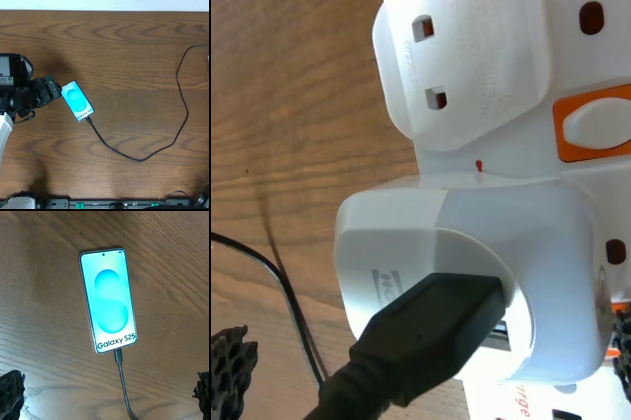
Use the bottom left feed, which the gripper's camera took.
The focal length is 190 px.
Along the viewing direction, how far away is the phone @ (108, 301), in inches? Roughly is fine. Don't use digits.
Eleven inches
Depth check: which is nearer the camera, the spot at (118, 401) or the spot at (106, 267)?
The spot at (106, 267)
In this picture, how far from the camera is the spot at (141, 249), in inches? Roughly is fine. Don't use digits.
Eleven inches
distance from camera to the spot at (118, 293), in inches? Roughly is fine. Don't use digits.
Eleven inches
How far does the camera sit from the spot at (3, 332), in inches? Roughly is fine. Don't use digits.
Nine inches
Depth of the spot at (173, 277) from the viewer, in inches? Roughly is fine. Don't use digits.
Thirteen inches
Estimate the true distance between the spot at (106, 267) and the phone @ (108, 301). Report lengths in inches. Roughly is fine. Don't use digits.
Two inches
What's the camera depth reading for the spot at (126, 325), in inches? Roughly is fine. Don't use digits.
Eleven inches
